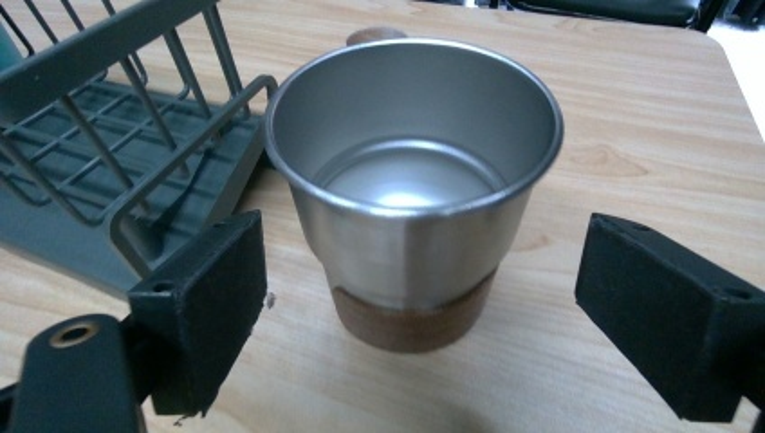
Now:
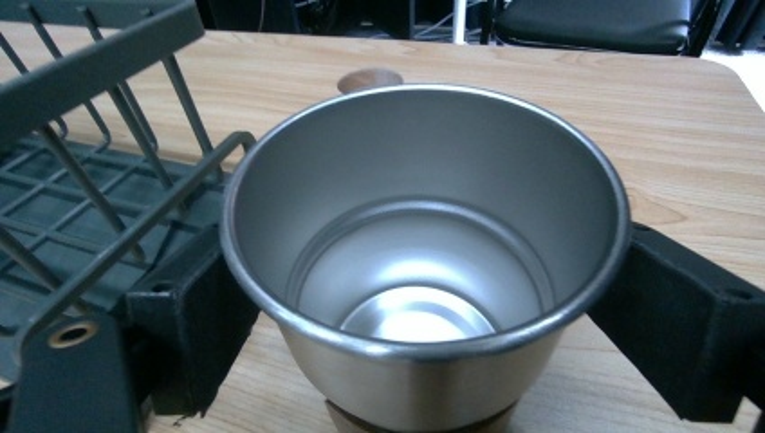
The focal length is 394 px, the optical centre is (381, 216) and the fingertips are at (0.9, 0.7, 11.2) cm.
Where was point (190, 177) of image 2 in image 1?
[225, 110]
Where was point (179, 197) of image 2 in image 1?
[216, 127]
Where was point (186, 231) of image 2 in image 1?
[218, 161]
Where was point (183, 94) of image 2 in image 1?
[220, 38]
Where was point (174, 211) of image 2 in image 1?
[209, 140]
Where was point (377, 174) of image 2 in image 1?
[381, 113]
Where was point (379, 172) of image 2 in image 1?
[382, 112]
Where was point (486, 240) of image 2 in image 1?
[462, 171]
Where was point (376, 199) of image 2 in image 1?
[379, 135]
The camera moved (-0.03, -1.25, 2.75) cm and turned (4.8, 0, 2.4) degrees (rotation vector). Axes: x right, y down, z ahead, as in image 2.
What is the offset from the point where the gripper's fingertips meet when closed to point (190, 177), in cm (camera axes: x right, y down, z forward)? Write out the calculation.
In image 1: (225, 110)
Lens distortion: small
With the camera's turn undone = (225, 110) rotated by (-4.8, 0, -2.4) degrees = (224, 151)
Parallax in x = 224 − 190 = 34 px
Pixels from centre = 224 − 381 = -157 px
Depth = (focal length × move right − pixels from centre × move ahead) ÷ parallax = (394 × (-0.03) − (-157) × 2.75) ÷ 34 = (-11.82 − (-431.75)) ÷ 34 = 419.93 ÷ 34 = 12.4 cm
Right of the camera = (x − centre x) × depth ÷ focal length = (190 − 381) × 12.4 ÷ 394 = -6.0 cm
Down from the camera = (y − centre y) × depth ÷ focal length = (177 − 216) × 12.4 ÷ 394 = -1.2 cm
Offset = (right, down, depth) − fingertips = (-6.0, -1.2, 12.4) − (0.9, 0.7, 11.2) = (-6.9, -1.9, 1.2) cm
Between the fingers? no
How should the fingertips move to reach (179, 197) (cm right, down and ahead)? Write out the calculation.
In image 1: (216, 127)
Lens distortion: small
With the camera's turn undone = (216, 127) rotated by (-4.8, 0, -2.4) degrees = (216, 168)
Parallax in x = 216 − 179 = 37 px
Pixels from centre = 216 − 381 = -165 px
Depth = (focal length × move right − pixels from centre × move ahead) ÷ parallax = (394 × (-0.03) − (-165) × 2.75) ÷ 37 = (-11.82 − (-453.75)) ÷ 37 = 441.93 ÷ 37 = 11.9 cm
Right of the camera = (x − centre x) × depth ÷ focal length = (179 − 381) × 11.9 ÷ 394 = -6.1 cm
Down from the camera = (y − centre y) × depth ÷ focal length = (197 − 216) × 11.9 ÷ 394 = -0.6 cm
Offset = (right, down, depth) − fingertips = (-6.1, -0.6, 11.9) − (0.9, 0.7, 11.2) = (-7.0, -1.3, 0.7) cm
Between the fingers? no
